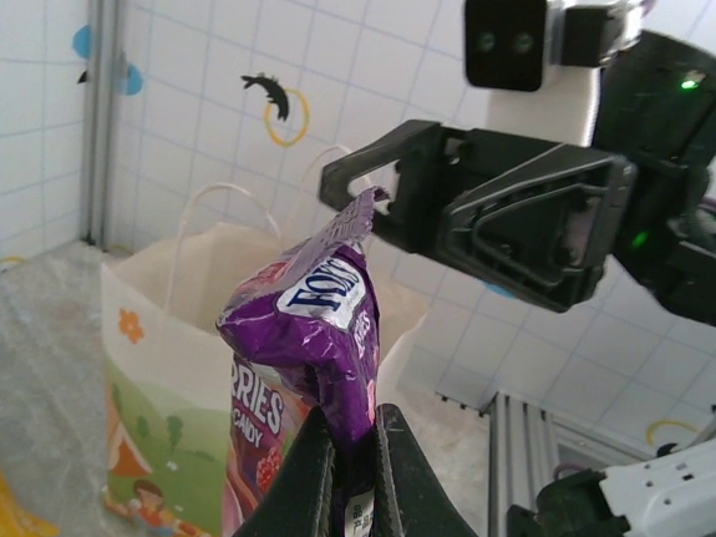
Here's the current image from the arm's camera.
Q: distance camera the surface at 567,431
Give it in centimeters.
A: 74.7 centimeters
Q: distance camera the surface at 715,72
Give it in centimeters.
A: 24.1 centimeters
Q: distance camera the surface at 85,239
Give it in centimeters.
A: 82.9 centimeters
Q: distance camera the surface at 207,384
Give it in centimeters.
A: 31.0 centimeters
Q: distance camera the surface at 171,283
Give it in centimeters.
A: 36.7 centimeters
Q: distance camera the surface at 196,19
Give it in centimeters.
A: 66.6 centimeters
